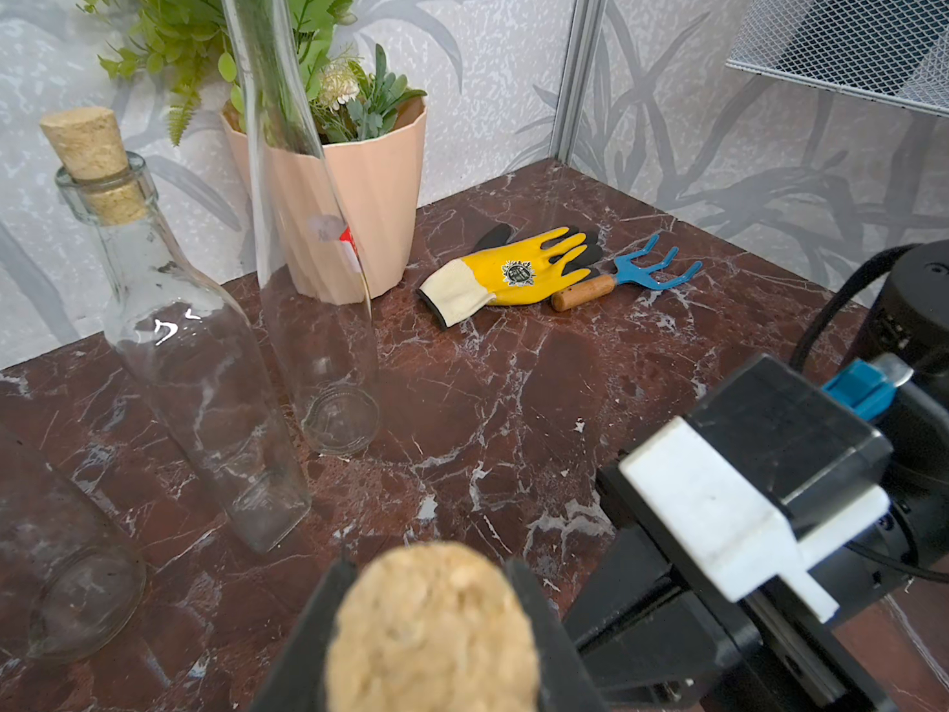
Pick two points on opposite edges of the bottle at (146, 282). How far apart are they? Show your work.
Physical span ~ 26.6 cm
Endpoints: (42, 121), (300, 520)
Span in pixels = sqrt((300 - 42)**2 + (520 - 121)**2) = 475 px
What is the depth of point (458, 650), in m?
0.06
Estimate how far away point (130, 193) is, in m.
0.17
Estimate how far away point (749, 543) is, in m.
0.09
